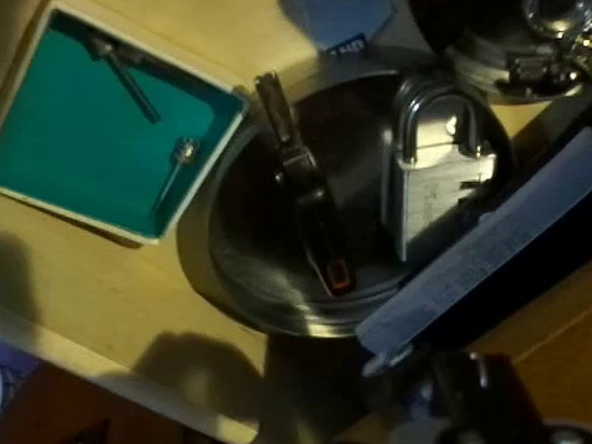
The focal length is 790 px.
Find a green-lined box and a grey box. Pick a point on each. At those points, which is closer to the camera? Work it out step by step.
Green-lined box: at (99, 122), depth ≈ 27.5 cm
Grey box: at (498, 240), depth ≈ 30.3 cm
Compare the depths: 27.5 < 30.3
Closer: green-lined box
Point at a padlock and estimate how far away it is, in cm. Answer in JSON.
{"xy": [439, 170], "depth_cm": 31.5}
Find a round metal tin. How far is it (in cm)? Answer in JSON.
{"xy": [281, 283], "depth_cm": 33.8}
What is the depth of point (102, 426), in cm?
78.1
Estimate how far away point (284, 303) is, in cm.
34.7
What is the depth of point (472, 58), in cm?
29.1
